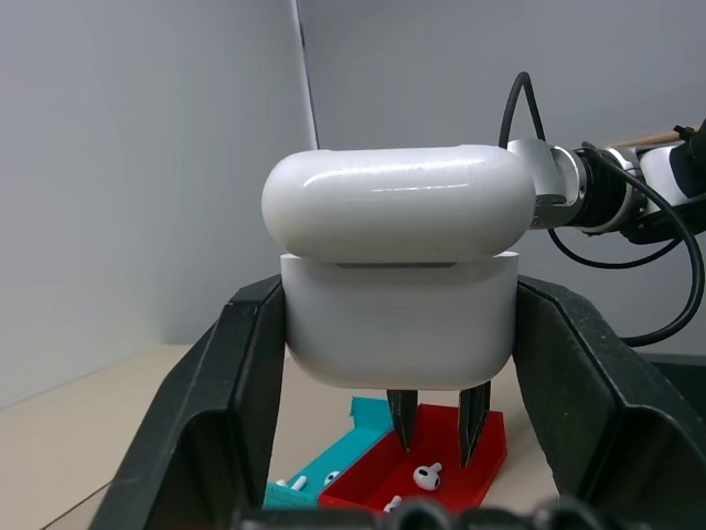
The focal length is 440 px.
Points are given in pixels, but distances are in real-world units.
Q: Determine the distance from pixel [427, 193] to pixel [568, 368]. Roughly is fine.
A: ~4 cm.
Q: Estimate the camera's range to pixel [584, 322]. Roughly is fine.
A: ~7 cm.
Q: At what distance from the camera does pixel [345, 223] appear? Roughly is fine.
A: ~8 cm.
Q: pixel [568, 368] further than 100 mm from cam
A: No.
